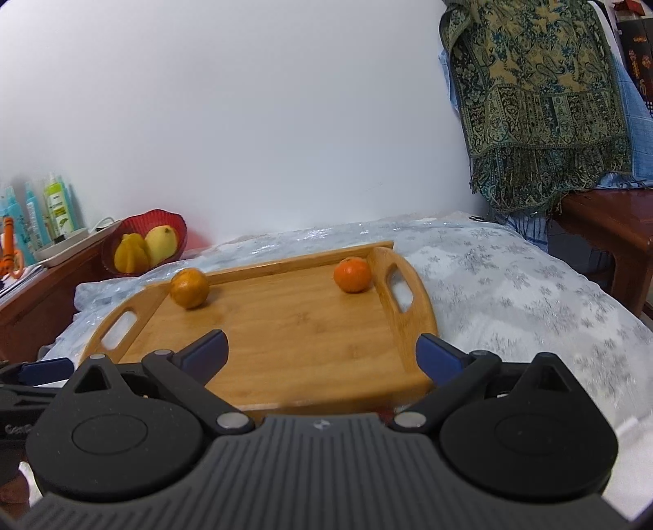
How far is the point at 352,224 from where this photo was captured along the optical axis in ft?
2.072

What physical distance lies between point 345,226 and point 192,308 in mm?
365

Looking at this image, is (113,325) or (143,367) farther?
(113,325)

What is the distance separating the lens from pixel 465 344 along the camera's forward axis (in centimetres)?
24.1

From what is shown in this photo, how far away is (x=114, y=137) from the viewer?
65.8 centimetres

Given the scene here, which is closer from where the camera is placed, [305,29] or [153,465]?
[153,465]

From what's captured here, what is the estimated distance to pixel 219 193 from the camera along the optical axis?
729 mm

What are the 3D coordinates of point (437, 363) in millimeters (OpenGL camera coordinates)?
(44, -40, -106)

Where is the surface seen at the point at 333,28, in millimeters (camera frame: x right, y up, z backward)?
(22, 556, -572)

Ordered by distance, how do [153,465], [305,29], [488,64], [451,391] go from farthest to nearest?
1. [305,29]
2. [488,64]
3. [451,391]
4. [153,465]

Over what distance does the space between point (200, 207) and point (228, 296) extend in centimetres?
44.3

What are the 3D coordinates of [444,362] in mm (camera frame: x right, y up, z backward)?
(45, -38, -102)

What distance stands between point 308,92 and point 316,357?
2.017ft

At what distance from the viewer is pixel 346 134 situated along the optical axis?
2.220ft

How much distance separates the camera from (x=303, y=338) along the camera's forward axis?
11.14 inches

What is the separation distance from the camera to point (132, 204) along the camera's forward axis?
733 millimetres

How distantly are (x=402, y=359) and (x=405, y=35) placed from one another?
28.80 inches

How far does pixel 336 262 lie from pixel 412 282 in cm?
15.8

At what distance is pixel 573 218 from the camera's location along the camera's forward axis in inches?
18.89

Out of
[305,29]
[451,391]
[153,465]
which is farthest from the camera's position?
[305,29]

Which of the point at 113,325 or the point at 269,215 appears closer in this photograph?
the point at 113,325

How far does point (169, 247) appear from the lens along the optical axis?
58.6 cm

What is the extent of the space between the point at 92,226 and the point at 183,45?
0.608m
